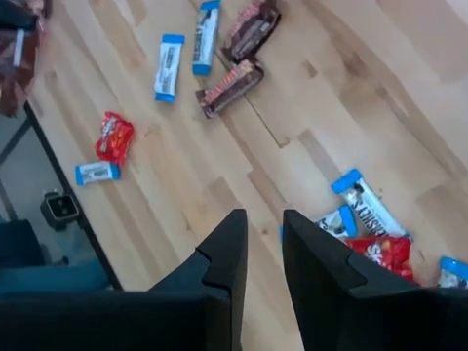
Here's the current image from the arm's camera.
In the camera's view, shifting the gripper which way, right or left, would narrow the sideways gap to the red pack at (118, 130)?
left
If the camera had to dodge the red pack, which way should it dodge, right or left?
right
